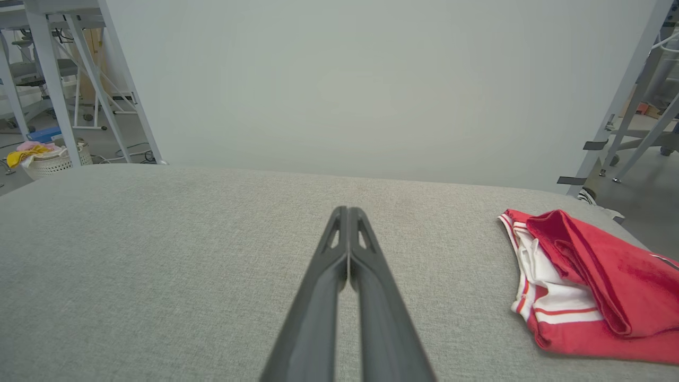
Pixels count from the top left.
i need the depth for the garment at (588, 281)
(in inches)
9.0 in

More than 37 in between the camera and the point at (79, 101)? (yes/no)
yes

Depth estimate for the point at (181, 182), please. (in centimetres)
45.2 cm

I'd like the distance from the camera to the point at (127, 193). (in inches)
16.3 in

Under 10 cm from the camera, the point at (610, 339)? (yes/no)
no

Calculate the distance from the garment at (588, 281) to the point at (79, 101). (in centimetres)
327.8 cm

